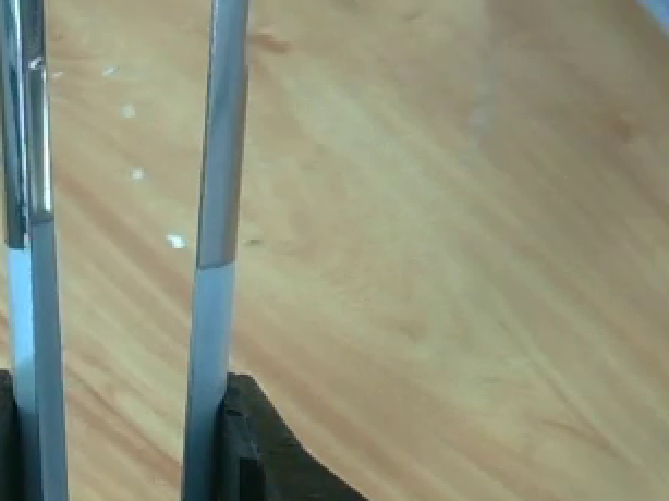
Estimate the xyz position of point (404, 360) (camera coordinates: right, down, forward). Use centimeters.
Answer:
(2.2, 3.8, 33.3)

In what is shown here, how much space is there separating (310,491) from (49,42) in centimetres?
22.3

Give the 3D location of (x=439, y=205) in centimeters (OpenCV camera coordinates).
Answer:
(3.1, -1.4, 30.7)

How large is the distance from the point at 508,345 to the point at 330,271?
0.215ft

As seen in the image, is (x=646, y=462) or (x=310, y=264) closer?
(x=310, y=264)

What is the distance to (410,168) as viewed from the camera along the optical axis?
0.988 ft

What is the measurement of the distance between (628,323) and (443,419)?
2.72 inches

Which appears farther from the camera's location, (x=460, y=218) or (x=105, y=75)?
(x=460, y=218)

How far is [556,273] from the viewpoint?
0.318 m

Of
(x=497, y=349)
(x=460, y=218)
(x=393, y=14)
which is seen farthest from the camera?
(x=497, y=349)

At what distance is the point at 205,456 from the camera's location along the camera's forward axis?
129mm

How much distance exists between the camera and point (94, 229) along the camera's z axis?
0.310m

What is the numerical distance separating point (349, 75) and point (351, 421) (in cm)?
12.7

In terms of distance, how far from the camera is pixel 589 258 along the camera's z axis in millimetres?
315

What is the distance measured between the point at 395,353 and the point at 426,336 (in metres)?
0.012

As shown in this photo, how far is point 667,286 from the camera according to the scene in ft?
1.049

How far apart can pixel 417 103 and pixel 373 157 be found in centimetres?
2.1

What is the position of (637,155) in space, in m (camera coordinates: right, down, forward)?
(0.088, -0.028, 0.300)

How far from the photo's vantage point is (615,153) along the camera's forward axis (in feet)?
0.983

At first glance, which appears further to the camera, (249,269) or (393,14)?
(249,269)

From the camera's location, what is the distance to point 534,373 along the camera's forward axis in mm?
335

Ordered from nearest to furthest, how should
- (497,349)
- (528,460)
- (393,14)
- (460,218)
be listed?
(393,14) → (460,218) → (497,349) → (528,460)

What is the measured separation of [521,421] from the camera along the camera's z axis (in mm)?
343
